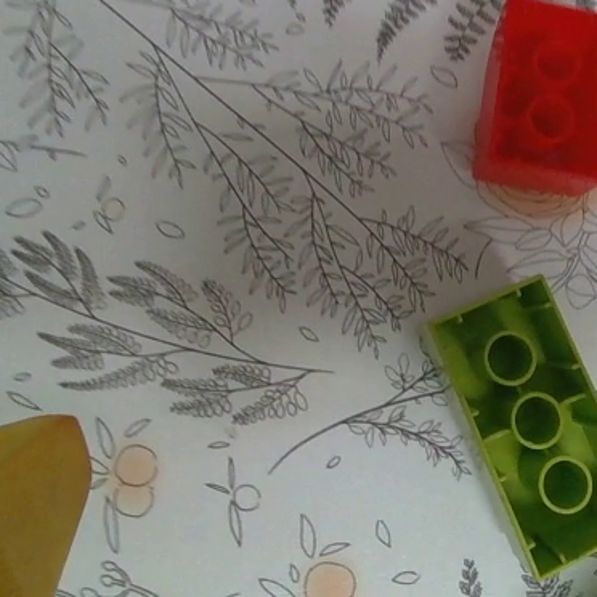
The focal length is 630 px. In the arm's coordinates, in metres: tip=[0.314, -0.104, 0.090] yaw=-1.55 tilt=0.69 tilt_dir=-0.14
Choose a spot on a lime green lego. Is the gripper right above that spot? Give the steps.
Lime green lego: at (567, 488)
Going straight down, the gripper lands at: (356, 405)
Gap right in the picture ≈ 0.051 m
Gap up in the picture ≈ -0.020 m
Picture right, in the arm's axes = (cos(yaw), sin(yaw)) = (cos(-1.55), sin(-1.55)) = (0.021, -1.000)
Picture up, in the arm's axes = (-sin(yaw), cos(yaw)) = (1.000, 0.021)
Move = gap right × picture right + gap up × picture up = 0.051 × (0.021, -1.000) + (-0.020) × (1.000, 0.021) = (-0.019, -0.051) m
Target = tip + move = (0.314, -0.104) + (-0.019, -0.051) = (0.295, -0.155) m
Length of the move = √((-0.019)² + (-0.051)²) = 0.054 m
Lined up (within 0.02 m)? 0.054 ≥ 0.02, so no
